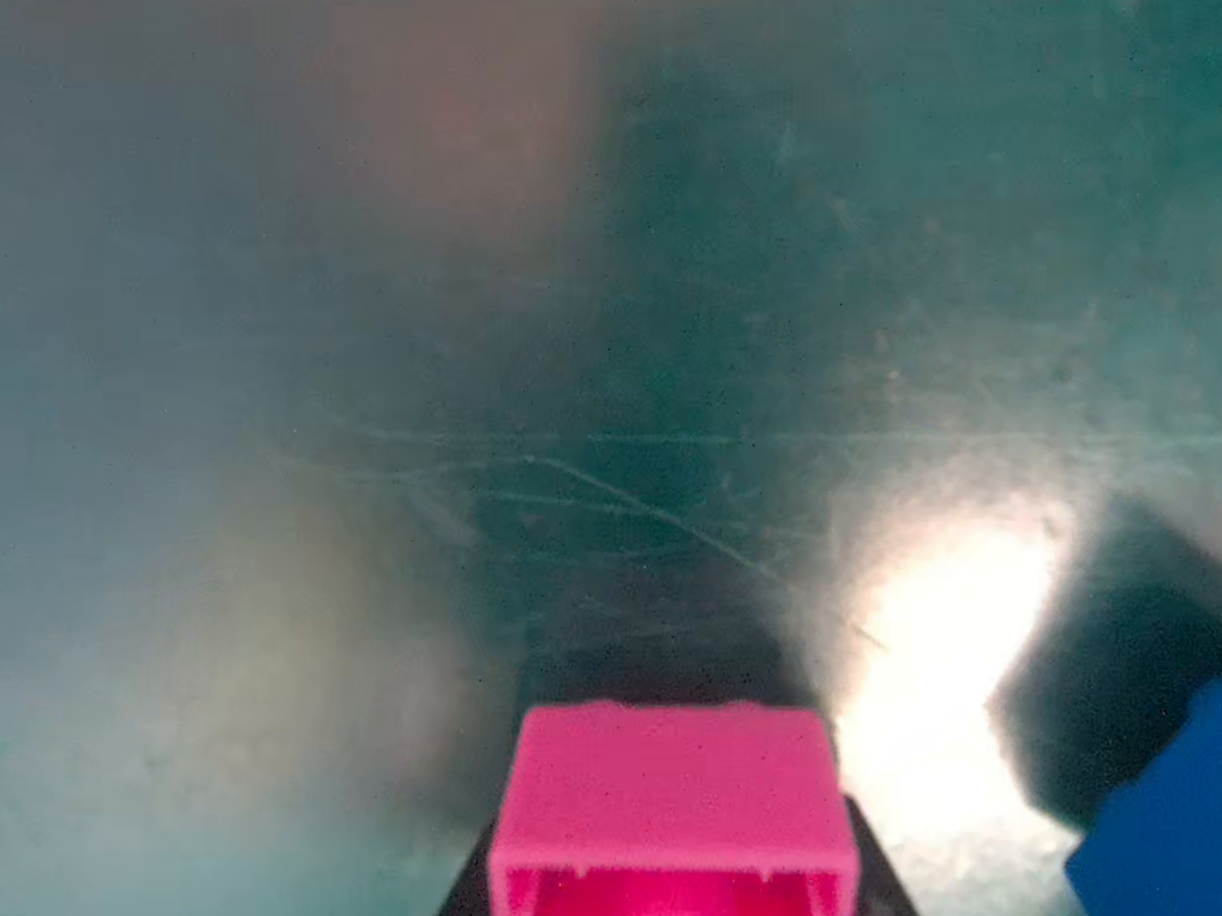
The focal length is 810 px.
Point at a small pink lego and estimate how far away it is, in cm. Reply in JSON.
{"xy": [675, 866], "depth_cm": 7.2}
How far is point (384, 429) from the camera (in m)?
0.08
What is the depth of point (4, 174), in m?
0.08
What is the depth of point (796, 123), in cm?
7.5
